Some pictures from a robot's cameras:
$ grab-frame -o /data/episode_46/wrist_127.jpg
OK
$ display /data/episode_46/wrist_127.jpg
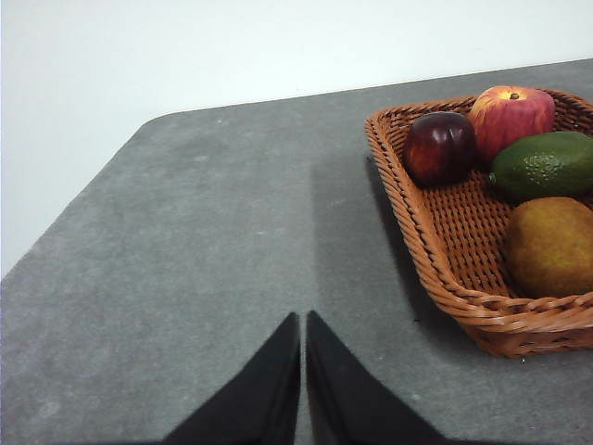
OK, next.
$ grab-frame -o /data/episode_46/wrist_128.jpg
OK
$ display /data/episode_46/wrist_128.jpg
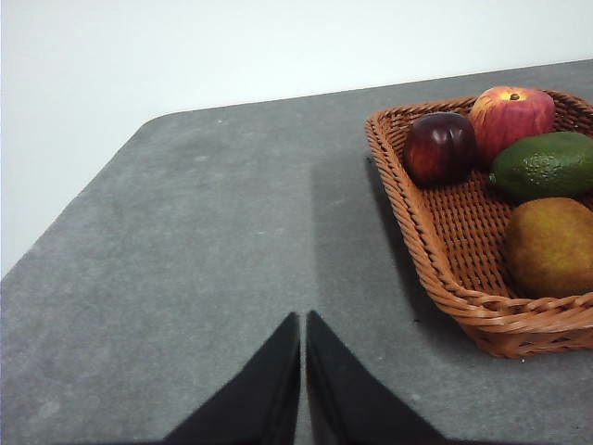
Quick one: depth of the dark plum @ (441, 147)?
35.1 centimetres.

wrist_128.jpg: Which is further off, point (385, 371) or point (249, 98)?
Point (249, 98), it's more distant.

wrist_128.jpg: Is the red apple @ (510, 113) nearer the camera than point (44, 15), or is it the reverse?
Closer: the red apple @ (510, 113)

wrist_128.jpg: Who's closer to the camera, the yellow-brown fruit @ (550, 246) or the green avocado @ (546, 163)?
Looks like the yellow-brown fruit.

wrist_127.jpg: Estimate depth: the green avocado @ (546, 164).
The camera is 31.2 centimetres from the green avocado @ (546, 164).

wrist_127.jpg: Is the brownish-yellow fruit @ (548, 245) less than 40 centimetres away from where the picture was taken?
yes

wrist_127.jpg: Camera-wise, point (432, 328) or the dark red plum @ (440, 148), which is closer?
Point (432, 328), I think.

